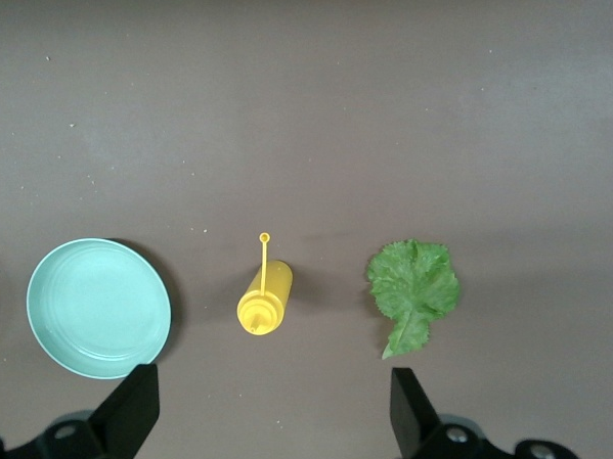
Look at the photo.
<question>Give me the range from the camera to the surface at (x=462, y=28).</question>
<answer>I'd estimate 48.5cm.</answer>
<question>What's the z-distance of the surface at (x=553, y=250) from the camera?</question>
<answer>The surface at (x=553, y=250) sits about 52.0cm away.</answer>
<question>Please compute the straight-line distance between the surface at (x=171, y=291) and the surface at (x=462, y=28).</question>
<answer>It's about 50.9cm.</answer>
